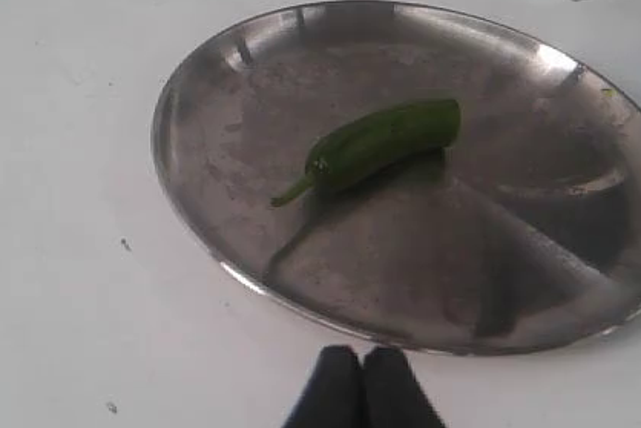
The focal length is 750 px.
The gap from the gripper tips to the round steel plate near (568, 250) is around 233 mm.
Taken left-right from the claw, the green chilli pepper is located 9 mm to the right.
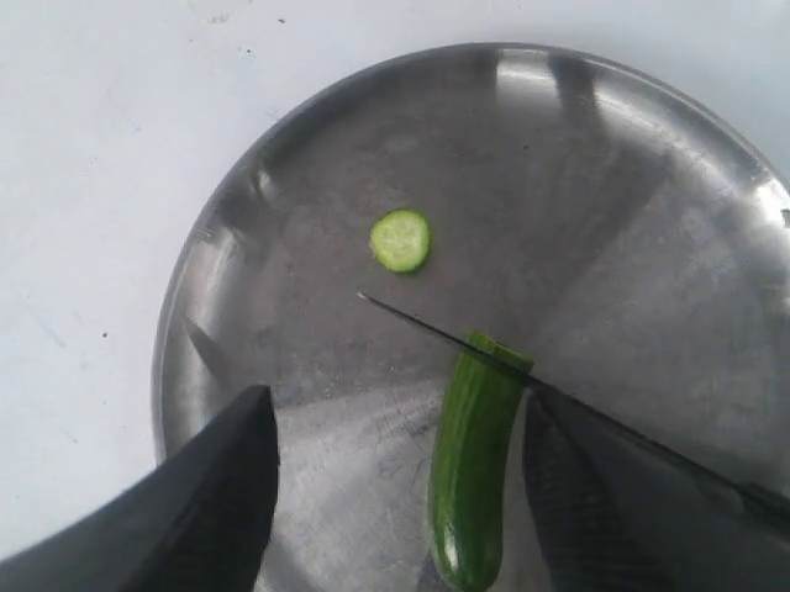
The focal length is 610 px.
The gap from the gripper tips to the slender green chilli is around 88 mm.
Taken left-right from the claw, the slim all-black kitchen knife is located 9 mm to the right.
